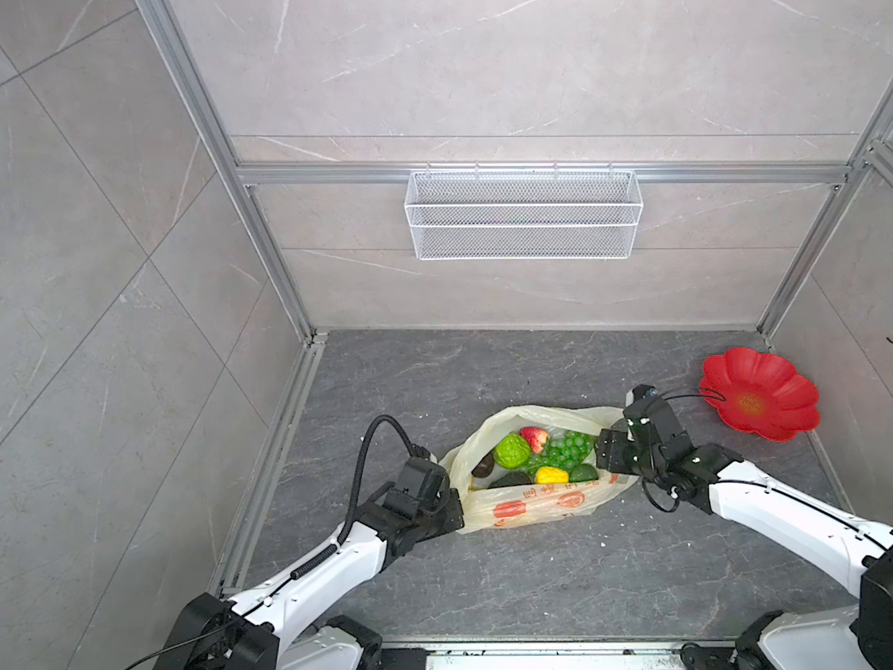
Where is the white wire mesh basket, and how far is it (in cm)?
(465, 221), 90.1 cm
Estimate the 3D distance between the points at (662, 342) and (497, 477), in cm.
55.6
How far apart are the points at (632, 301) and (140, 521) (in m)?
1.066
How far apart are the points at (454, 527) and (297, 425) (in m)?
0.497
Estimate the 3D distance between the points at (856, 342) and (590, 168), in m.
0.637
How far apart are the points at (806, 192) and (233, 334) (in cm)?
119.9
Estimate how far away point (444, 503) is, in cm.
78.7
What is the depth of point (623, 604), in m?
0.819
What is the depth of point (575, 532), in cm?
90.0
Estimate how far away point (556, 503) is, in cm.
86.1
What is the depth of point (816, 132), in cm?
90.1
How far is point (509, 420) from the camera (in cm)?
91.3
